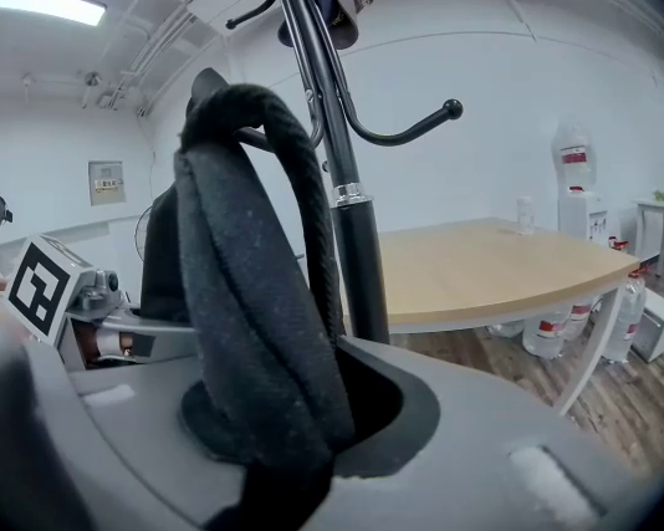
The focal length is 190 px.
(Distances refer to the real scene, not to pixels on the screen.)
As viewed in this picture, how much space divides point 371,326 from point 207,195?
0.220 m

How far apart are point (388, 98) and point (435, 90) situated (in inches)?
13.36

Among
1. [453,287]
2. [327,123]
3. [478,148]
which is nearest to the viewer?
[327,123]

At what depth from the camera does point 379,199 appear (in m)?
1.222

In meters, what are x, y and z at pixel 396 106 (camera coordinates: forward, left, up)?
(0.977, -0.460, 1.049)

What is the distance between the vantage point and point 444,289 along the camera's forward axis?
0.429 meters

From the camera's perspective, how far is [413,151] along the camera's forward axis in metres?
1.056

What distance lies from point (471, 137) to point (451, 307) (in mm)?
1268

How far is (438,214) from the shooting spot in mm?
1149

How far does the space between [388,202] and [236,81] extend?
177.8 cm

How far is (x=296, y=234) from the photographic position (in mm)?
1471

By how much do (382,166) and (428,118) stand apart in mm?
1150

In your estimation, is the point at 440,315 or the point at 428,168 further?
the point at 428,168

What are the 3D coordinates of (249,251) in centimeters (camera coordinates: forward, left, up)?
(5.8, 2.7, 0.4)

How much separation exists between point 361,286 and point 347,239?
0.057 metres

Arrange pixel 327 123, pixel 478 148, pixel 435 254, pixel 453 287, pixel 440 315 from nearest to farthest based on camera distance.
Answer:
pixel 327 123 < pixel 440 315 < pixel 453 287 < pixel 435 254 < pixel 478 148

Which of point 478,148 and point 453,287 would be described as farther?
point 478,148

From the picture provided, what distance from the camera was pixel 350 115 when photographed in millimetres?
166

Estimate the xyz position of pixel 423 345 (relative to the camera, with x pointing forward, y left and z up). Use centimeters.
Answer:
(127.3, -66.3, -58.2)

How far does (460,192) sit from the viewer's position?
1.062 meters

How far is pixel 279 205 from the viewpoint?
143.0cm

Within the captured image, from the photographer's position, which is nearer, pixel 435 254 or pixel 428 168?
pixel 435 254

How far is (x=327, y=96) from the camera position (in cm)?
15.6
